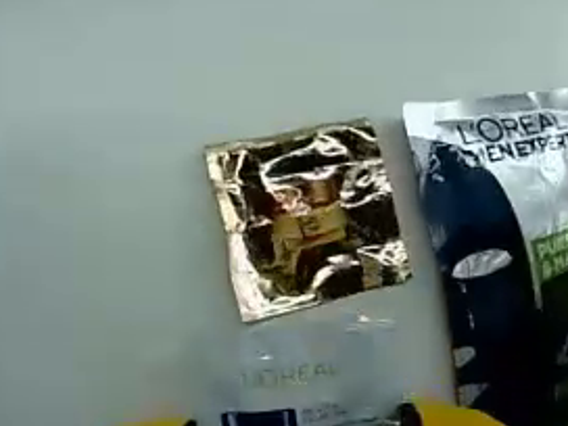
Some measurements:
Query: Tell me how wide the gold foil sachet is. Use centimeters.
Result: 6.1 centimetres
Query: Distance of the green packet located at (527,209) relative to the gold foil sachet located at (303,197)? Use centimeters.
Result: 9.3 centimetres
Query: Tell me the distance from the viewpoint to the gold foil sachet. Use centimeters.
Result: 15.6 centimetres
